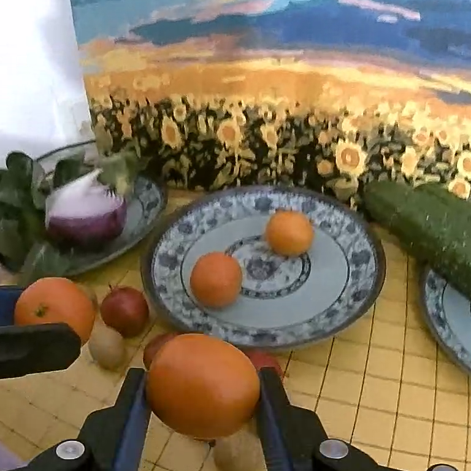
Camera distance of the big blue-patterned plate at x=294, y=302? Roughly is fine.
25 centimetres.
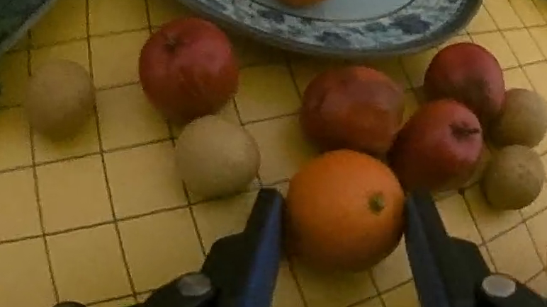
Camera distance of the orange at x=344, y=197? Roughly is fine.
11 centimetres.
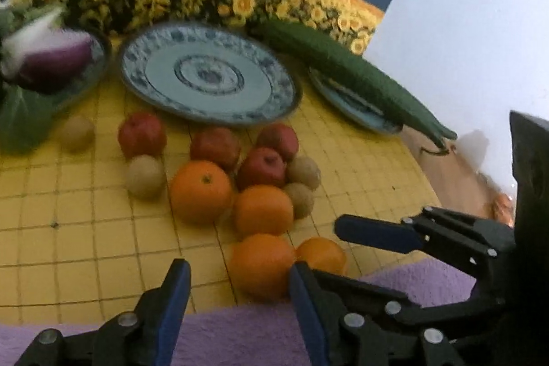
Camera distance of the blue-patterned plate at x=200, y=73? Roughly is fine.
24 centimetres.
